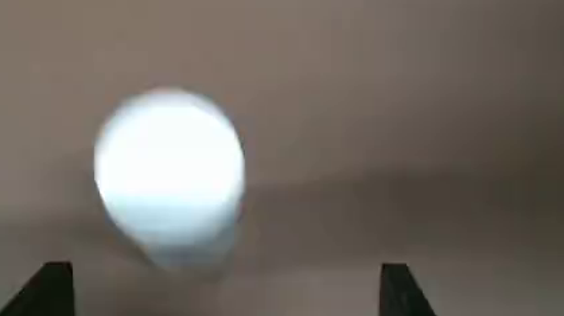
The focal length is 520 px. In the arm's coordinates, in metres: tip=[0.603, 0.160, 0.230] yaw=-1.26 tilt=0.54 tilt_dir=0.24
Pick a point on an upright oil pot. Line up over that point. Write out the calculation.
Upright oil pot: pixel (168, 167)
Going straight down, the gripper lands at: (237, 303)
Offset right in the image ≈ -0.028 m
Offset up in the image ≈ 0.045 m
Image right, in the arm's axes = (cos(yaw), sin(yaw)) = (cos(-1.26), sin(-1.26)) = (0.306, -0.952)
Image up, in the arm's axes = (-sin(yaw), cos(yaw)) = (0.952, 0.306)
Move = offset right × image right + offset up × image up = -0.028 × (0.306, -0.952) + 0.045 × (0.952, 0.306) = (0.034, 0.040) m
Target = tip + move = (0.603, 0.160) + (0.034, 0.040) = (0.637, 0.200) m
Distance to move = √(0.034² + 0.040²) = 0.052 m
Lined up already (within 0.02 m)? 0.052 ≥ 0.02, so no
